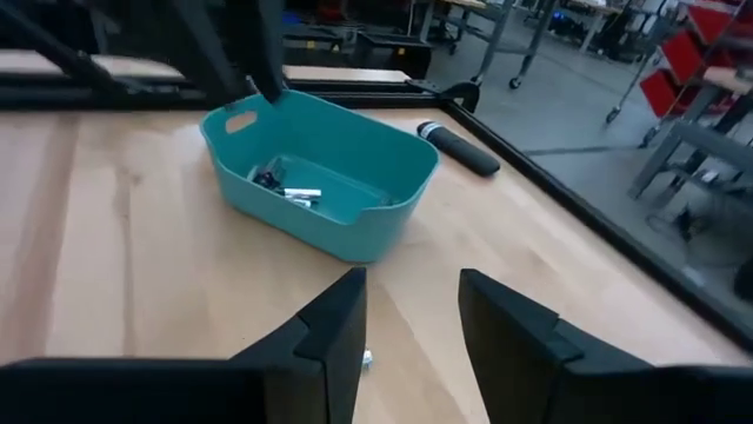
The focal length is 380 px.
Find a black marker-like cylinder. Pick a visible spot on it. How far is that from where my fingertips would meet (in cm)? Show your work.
Where the fingertips would meet: at (416, 279), depth ≈ 10.9 cm
Black marker-like cylinder: at (458, 148), depth ≈ 54.7 cm
Ahead = object depth - fingertip depth = 54.7 - 10.9 = 43.8 cm
Right of the fingertips ≈ 10.3 cm
Down from the fingertips ≈ -11.3 cm
Straight-line distance = sqrt(ahead^2 + right^2 + down^2) = sqrt(43.8^2 + 10.3^2 + (-11.3)^2) = 46.4 cm
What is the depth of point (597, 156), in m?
3.015
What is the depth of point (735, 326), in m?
0.371
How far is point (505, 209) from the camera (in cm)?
47.5
